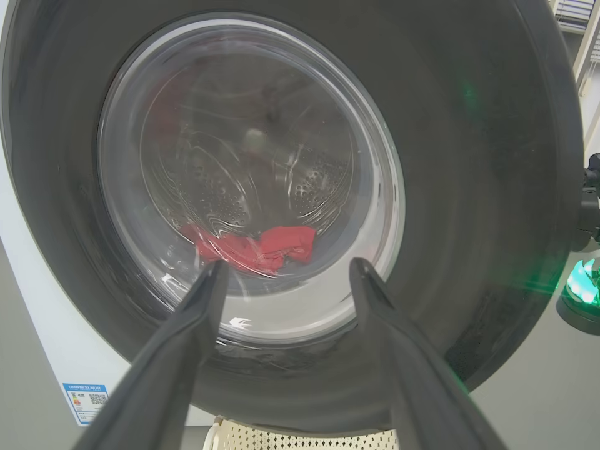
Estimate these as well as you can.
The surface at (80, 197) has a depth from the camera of 0.316 metres.
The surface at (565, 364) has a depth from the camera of 0.749 metres.
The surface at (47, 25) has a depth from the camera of 0.241 metres.
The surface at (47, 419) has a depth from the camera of 0.508 metres.
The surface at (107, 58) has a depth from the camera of 0.270 metres.
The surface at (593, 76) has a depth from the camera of 1.236 metres.
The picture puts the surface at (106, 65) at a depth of 0.273 metres.
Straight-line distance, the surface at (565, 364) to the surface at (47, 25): 1.138 metres.
